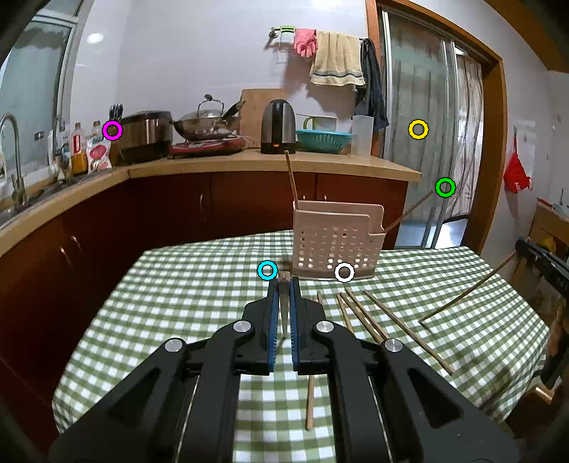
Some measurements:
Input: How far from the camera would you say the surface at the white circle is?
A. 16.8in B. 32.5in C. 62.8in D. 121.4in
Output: A
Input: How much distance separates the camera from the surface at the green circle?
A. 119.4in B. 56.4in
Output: B
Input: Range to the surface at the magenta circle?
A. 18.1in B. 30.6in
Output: B
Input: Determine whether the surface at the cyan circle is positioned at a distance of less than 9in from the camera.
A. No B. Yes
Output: A
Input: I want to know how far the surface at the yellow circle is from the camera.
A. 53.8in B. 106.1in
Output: A
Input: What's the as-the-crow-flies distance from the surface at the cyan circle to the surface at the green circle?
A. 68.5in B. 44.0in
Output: A
